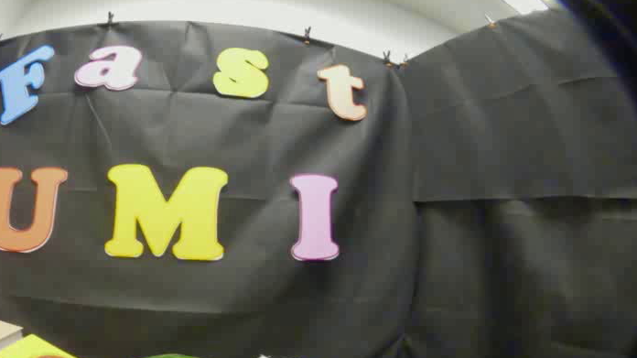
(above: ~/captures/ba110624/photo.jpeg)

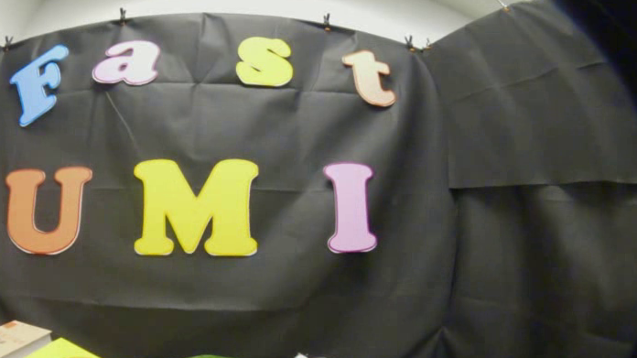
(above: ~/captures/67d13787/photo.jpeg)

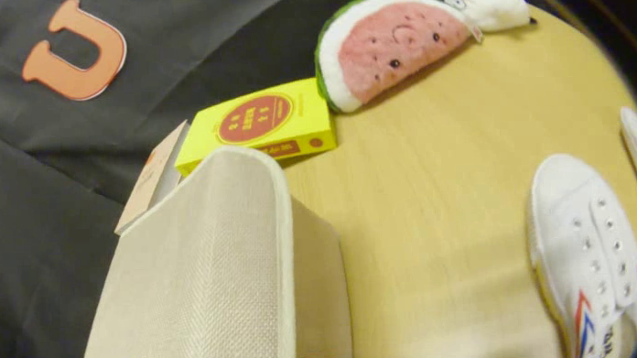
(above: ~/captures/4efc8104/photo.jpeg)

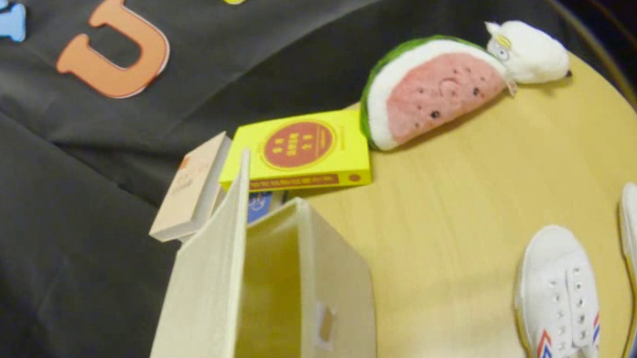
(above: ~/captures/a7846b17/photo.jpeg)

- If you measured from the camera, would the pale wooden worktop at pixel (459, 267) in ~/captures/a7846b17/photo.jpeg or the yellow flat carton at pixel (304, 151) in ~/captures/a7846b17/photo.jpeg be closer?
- The pale wooden worktop.
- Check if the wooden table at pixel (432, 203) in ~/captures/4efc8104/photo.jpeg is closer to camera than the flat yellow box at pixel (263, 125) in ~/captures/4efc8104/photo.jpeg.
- Yes.
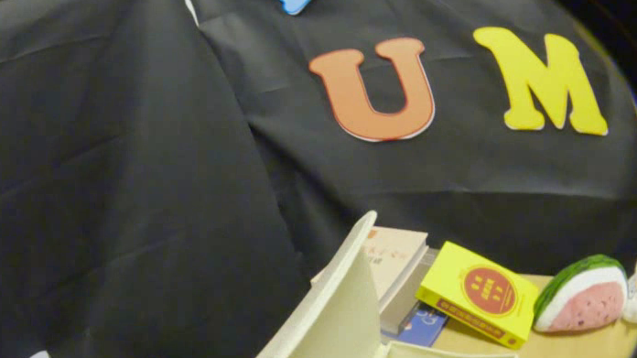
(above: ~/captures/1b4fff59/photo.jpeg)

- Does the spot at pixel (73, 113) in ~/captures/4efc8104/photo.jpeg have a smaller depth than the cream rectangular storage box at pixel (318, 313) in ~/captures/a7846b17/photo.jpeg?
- No.
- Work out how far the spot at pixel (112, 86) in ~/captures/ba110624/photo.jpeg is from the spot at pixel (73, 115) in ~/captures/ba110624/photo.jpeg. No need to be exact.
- Approximately 178mm.
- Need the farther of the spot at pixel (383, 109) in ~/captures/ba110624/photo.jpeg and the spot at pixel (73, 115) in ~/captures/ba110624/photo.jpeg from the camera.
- The spot at pixel (383, 109) in ~/captures/ba110624/photo.jpeg.
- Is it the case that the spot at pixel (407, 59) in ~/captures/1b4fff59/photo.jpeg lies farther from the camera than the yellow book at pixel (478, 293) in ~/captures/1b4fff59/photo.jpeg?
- Yes.
